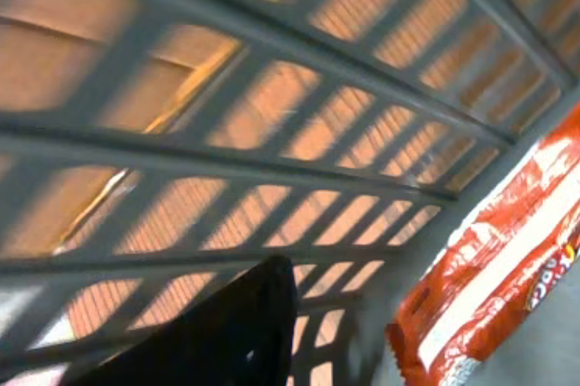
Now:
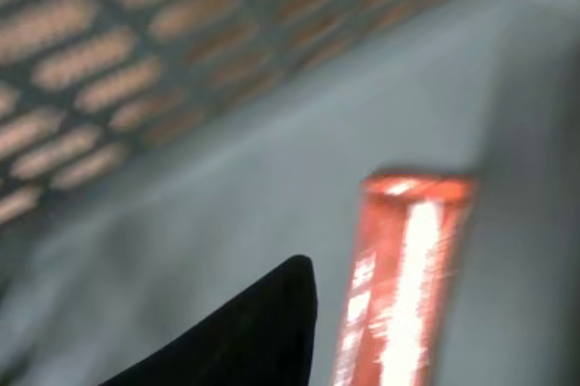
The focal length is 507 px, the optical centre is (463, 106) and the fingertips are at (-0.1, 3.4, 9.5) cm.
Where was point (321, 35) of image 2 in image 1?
out of view
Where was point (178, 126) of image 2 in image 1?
[474, 168]
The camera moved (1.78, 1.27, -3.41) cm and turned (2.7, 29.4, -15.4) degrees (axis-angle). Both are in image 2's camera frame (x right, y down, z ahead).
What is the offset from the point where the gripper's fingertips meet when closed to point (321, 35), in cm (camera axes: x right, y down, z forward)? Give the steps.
Same point in image 1: out of view, so can't triangulate
Depth ≈ 22.4 cm
Right of the camera = (x - centre x) × depth / focal length = (321 - 463) × 22.4 / 507 = -6.3 cm
Down from the camera = (y - centre y) × depth / focal length = (35 - 106) × 22.4 / 507 = -3.1 cm
From the fingertips = (right, down, depth) - fingertips = (-6.3, -3.1, 22.4) - (-0.1, 3.4, 9.5) = (-6.2, -6.5, 12.9) cm
Between the fingers? no
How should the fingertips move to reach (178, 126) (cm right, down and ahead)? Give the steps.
Same point in image 1: (474, 168)
Lens distortion: small
With the camera's turn undone = (474, 168) rotated by (-2.7, -29.4, 15.4) degrees = (169, 165)
Disparity in y = 165 - 126 = 39 px
Pixels from centre = 165 - 106 = 59 px
Depth = (focal length × move down - pixels from centre × move ahead) / disparity = (507 × 1.27 - 59 × (-3.41)) / 39 = (643.89 - (-201.19)) / 39 = 845.08 / 39 = 21.7 cm
Right of the camera = (x - centre x) × depth / focal length = (178 - 463) × 21.7 / 507 = -12.2 cm
Down from the camera = (y - centre y) × depth / focal length = (126 - 106) × 21.7 / 507 = 0.9 cm
From the fingertips = (right, down, depth) - fingertips = (-12.2, 0.9, 21.7) - (-0.1, 3.4, 9.5) = (-12.1, -2.5, 12.2) cm
Between the fingers? no
